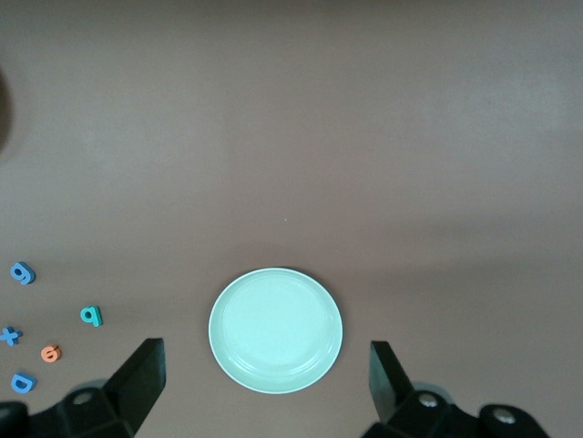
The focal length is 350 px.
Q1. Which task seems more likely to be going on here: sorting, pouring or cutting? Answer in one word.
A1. Sorting

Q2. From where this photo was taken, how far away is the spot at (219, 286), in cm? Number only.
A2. 53.8

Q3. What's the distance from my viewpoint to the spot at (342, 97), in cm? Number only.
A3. 49.4

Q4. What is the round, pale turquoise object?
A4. It is a plate.

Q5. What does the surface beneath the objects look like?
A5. It is a plain, smooth, greyish-brown surface.

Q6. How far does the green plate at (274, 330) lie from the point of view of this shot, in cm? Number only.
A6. 54.3

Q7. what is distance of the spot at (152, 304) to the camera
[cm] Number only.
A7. 54.5

